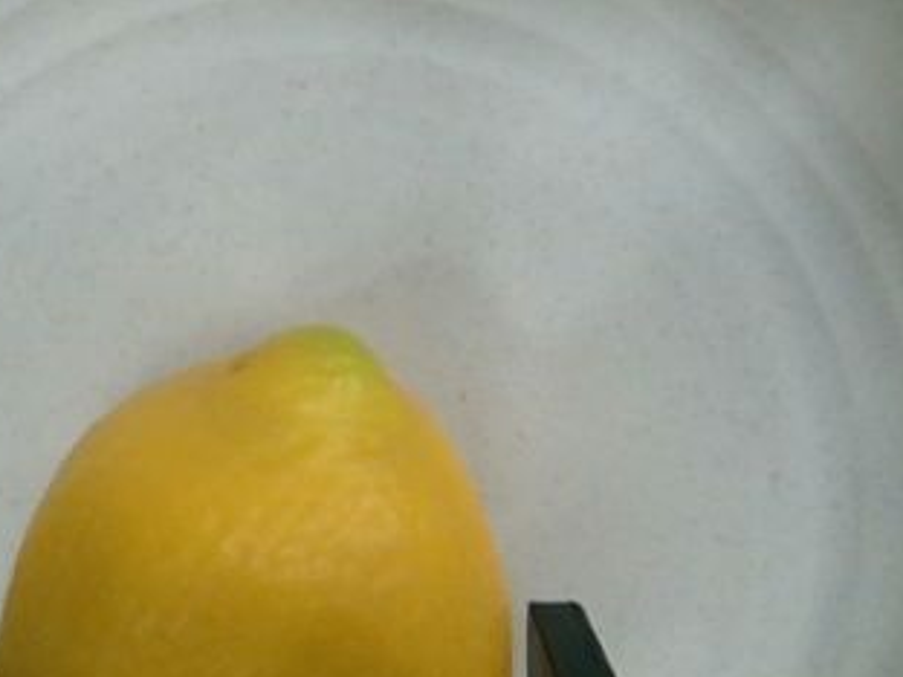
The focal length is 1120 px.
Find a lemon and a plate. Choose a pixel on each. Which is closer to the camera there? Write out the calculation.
Lemon: at (247, 635), depth ≈ 12.4 cm
Plate: at (560, 114), depth ≈ 16.1 cm
Comparison: 12.4 < 16.1
Closer: lemon
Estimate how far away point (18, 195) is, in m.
0.162
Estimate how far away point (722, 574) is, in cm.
16.6
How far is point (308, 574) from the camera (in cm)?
12.5
